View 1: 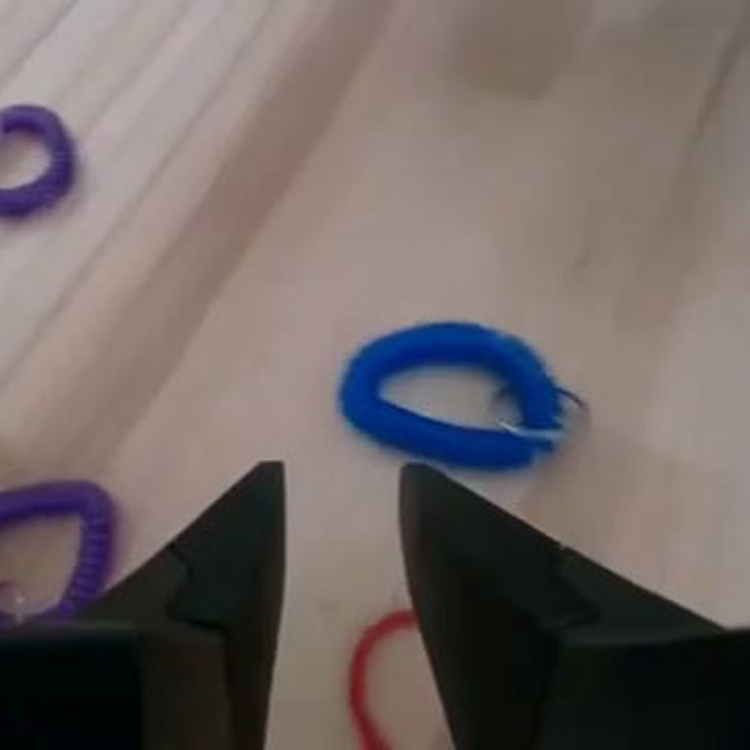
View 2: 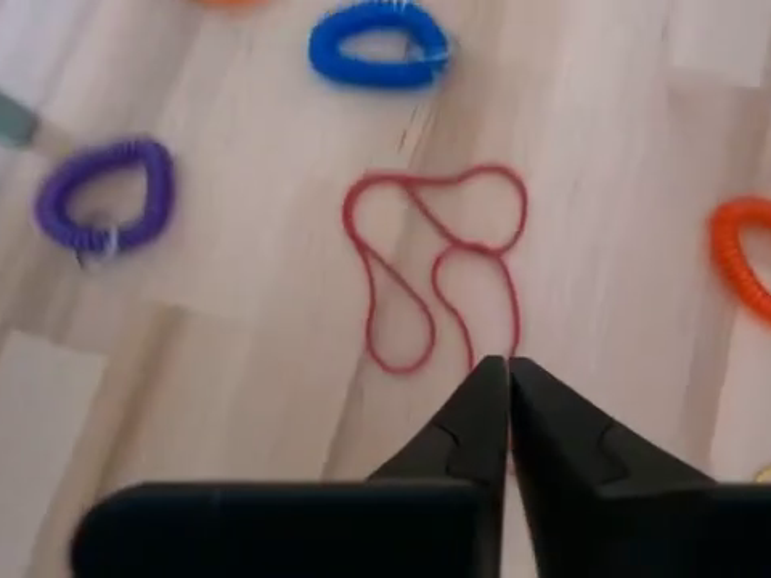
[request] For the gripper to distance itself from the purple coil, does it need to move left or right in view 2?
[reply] Right
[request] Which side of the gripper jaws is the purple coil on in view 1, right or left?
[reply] Left
